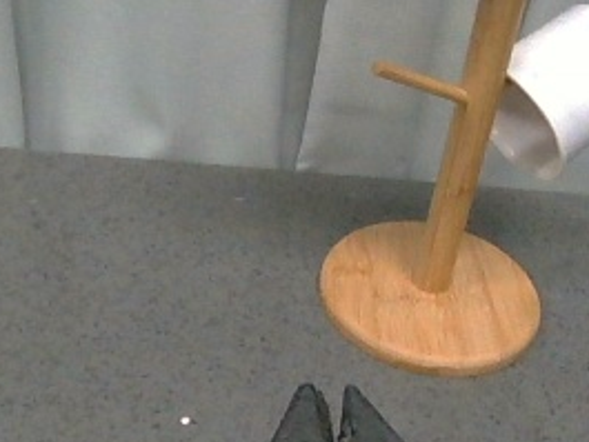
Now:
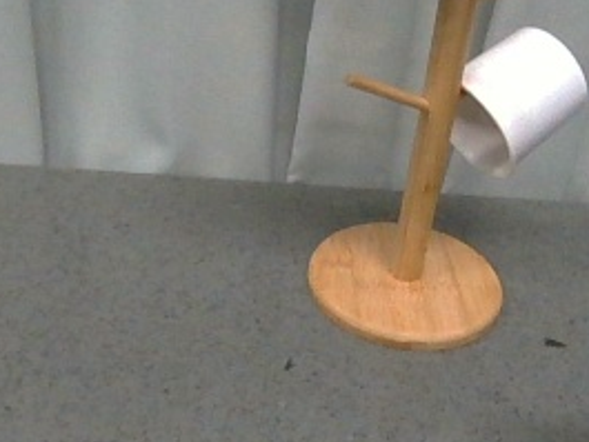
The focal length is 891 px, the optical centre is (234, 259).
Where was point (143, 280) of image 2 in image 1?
[133, 288]
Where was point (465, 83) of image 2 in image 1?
[511, 71]
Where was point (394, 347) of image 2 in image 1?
[418, 373]
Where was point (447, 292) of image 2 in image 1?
[479, 306]
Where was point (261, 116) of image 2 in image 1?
[268, 97]
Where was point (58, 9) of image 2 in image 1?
out of view
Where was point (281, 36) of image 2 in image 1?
[293, 7]
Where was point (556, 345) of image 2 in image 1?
out of view
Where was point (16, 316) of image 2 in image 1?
out of view
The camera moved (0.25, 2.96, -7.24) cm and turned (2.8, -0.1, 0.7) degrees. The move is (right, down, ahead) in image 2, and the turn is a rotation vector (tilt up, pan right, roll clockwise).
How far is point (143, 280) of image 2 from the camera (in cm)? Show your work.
Match in image 1: (133, 288)
Lens distortion: small
With the camera's turn undone = (133, 288) rotated by (-2.8, 0.1, -0.7) degrees = (135, 333)
Disparity in y = 333 - 280 = 53 px
Pixels from centre = 333 - 259 = 74 px
Depth = (focal length * move down - pixels from centre * move ahead) / disparity = (891 * 2.96 - 74 * (-7.24)) / 53 = (2637.36 - (-535.76)) / 53 = 3173.12 / 53 = 59.9 cm
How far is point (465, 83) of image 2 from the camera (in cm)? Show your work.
Match in image 1: (511, 71)
Lens distortion: small
With the camera's turn undone = (511, 71) rotated by (-2.8, 0.1, -0.7) degrees = (508, 113)
Disparity in x = 508 - 465 = 43 px
Pixels from centre = 508 - 234 = 274 px
Depth = (focal length * move right - pixels from centre * move ahead) / disparity = (891 * 0.25 - 274 * (-7.24)) / 43 = (222.75 - (-1983.76)) / 43 = 2206.51 / 43 = 51.3 cm
